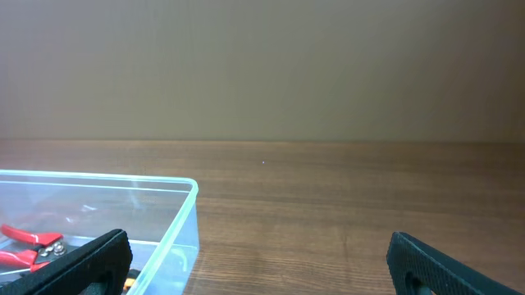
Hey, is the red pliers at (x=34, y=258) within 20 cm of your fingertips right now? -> nope
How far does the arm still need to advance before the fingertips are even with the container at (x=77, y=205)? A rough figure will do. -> That'd be 0.21 m.
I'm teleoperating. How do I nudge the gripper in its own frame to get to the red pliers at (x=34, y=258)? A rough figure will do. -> It's 0.27 m left, 0.18 m down and 0.16 m forward in the gripper's frame.
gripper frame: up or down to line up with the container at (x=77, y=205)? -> In the gripper frame, pointing straight at the container at (x=77, y=205) requires the gripper to move down.
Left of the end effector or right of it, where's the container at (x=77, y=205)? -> I'd say left.
